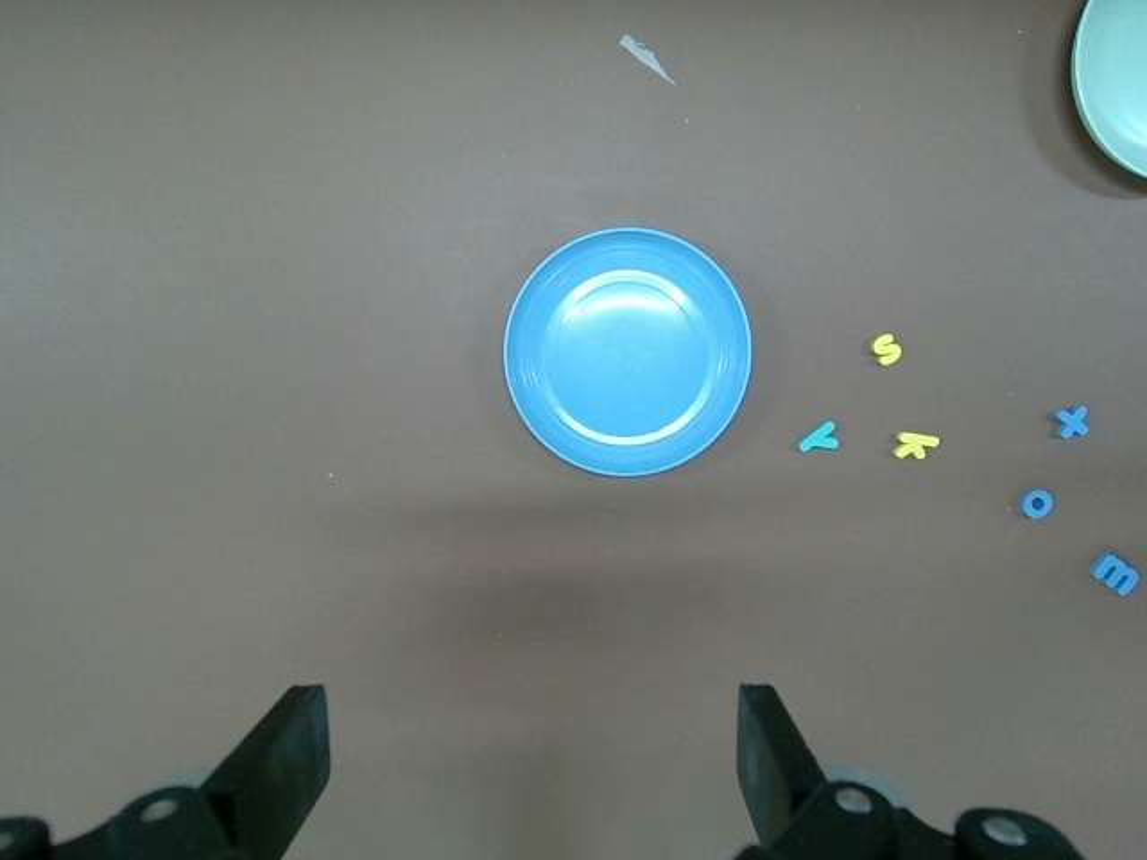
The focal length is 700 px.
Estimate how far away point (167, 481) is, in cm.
59.7
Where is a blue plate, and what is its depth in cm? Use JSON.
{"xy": [628, 330], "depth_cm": 57.1}
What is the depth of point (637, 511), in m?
0.598
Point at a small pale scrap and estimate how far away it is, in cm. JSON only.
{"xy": [647, 58], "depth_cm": 55.0}
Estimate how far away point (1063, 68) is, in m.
0.549
